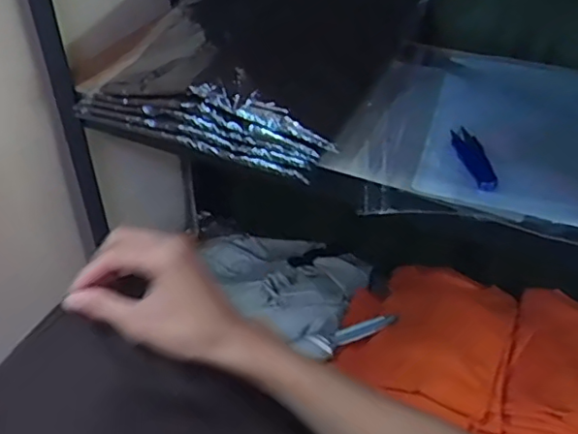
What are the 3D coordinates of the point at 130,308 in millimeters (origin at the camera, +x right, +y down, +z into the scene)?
(-120, 70, 451)

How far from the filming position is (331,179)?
0.585 metres

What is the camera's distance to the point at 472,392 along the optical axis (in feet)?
2.755

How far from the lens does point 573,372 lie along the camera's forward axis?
809 millimetres

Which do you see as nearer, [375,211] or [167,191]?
[375,211]

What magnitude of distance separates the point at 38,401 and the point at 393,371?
0.563 metres

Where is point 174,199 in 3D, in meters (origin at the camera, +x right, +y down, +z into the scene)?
(-0.234, -0.037, 1.209)

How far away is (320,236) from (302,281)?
15.7cm

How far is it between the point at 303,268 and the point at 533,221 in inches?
24.46

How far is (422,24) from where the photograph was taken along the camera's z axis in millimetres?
794

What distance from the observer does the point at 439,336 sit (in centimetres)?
90.0

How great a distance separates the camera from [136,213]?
1.080m

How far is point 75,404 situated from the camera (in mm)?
440

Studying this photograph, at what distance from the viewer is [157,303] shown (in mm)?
447

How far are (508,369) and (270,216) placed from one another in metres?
0.561

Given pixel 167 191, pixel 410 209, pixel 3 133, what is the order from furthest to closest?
pixel 167 191
pixel 3 133
pixel 410 209

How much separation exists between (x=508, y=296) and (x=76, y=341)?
736 millimetres

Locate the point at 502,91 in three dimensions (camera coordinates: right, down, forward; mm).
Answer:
(246, -144, 682)

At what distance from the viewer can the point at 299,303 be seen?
3.333 ft

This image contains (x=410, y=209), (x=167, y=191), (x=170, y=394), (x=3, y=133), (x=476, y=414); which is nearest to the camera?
(x=170, y=394)

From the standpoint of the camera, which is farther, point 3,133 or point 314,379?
point 3,133

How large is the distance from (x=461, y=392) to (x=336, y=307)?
258 millimetres

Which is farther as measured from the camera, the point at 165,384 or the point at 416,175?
the point at 416,175
